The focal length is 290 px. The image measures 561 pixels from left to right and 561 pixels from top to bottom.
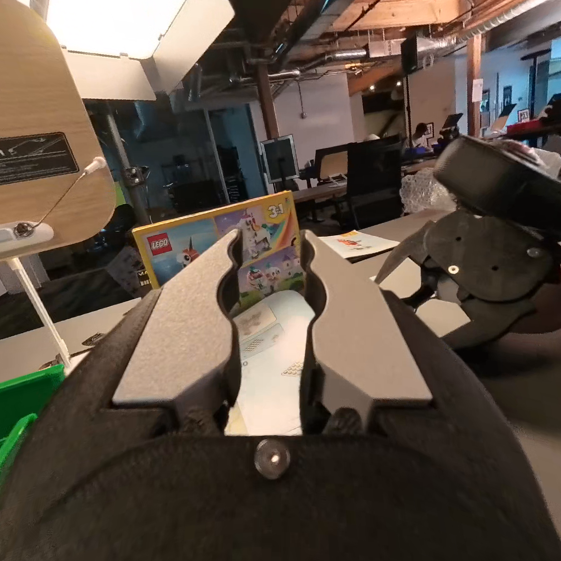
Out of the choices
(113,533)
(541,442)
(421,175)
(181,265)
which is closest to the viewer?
(113,533)

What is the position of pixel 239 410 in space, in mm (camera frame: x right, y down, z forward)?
(-33, 101, 233)

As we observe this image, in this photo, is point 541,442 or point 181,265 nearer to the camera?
point 541,442

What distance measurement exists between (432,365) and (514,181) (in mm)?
98

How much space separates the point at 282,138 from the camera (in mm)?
2032

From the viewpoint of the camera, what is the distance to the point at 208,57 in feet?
14.364

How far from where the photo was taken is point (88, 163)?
264 mm

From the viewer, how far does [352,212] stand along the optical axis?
2.205 metres

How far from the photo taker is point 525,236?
17.8 centimetres

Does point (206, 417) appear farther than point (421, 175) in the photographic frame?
No

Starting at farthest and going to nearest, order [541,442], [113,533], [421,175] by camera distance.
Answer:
[421,175] > [541,442] > [113,533]

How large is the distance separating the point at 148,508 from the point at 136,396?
0.024m

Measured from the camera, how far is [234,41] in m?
4.030

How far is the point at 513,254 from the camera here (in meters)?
0.179

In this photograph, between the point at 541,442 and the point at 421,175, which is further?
the point at 421,175

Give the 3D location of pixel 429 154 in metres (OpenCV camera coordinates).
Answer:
(1.827, -1.559, 3.482)

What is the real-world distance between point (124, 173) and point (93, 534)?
64.3cm

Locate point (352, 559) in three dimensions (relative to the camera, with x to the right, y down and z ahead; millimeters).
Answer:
(10, 38, 43)

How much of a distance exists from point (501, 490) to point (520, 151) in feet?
0.450

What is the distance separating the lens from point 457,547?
0.044 metres

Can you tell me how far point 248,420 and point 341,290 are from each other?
167mm

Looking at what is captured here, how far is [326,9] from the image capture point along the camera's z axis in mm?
3216

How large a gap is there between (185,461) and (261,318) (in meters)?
0.290
